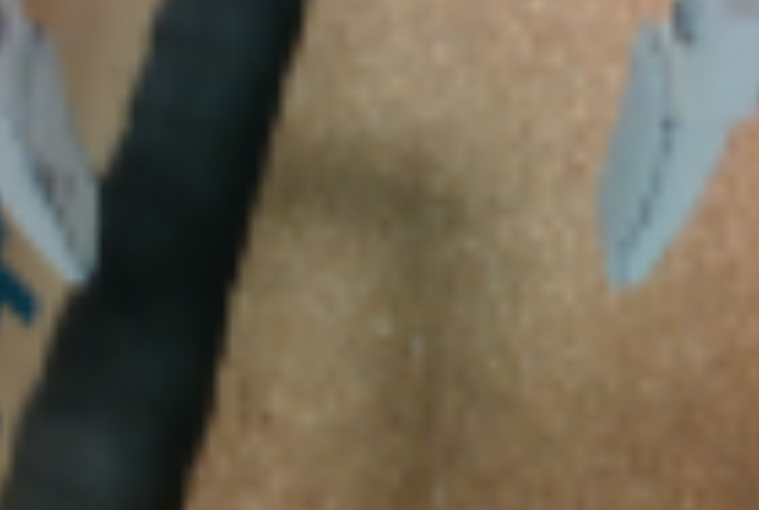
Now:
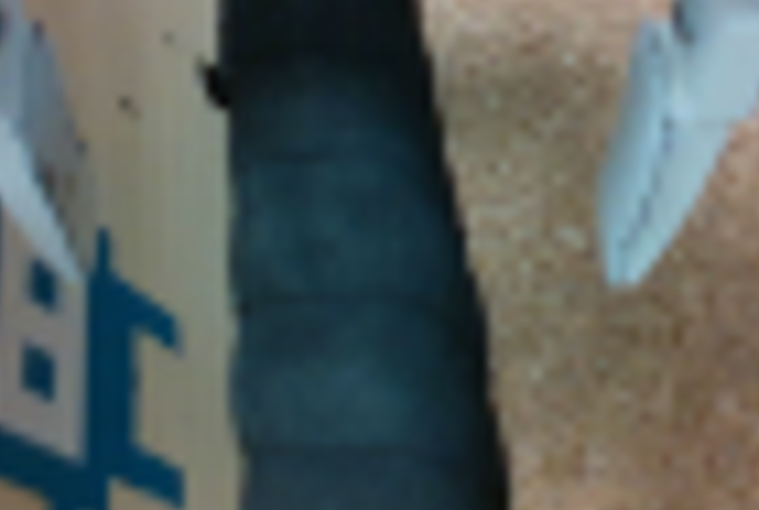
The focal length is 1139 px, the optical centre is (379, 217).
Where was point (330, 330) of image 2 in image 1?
[91, 403]
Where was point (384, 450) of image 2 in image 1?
[93, 492]
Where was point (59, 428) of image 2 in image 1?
out of view
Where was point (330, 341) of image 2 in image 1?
[88, 410]
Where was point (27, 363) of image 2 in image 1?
out of view
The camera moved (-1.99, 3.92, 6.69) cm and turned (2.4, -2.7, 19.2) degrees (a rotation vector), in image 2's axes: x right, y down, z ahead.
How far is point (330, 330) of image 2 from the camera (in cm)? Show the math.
Match in image 1: (91, 403)
Lens distortion: small
Without the rotation = (91, 403) rotated by (-2.4, 2.7, -19.2) degrees = (229, 525)
Disparity in y = 525 - 330 = 195 px
Pixels from centre = 525 - 217 = 308 px
Depth = (focal length * move down - pixels from centre * move ahead) / disparity = (1139 * 3.92 - 308 * 6.69) / 195 = (4464.88 - 2060.52) / 195 = 2404.36 / 195 = 12.3 cm
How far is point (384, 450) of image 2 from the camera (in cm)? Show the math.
Match in image 1: (93, 492)
Lens distortion: small
Without the rotation = (93, 492) rotated by (-2.4, 2.7, -19.2) degrees = (259, 610)
Disparity in y = 610 - 450 = 160 px
Pixels from centre = 610 - 217 = 393 px
Depth = (focal length * move down - pixels from centre * move ahead) / disparity = (1139 * 3.92 - 393 * 6.69) / 160 = (4464.88 - 2629.17) / 160 = 1835.71 / 160 = 11.5 cm
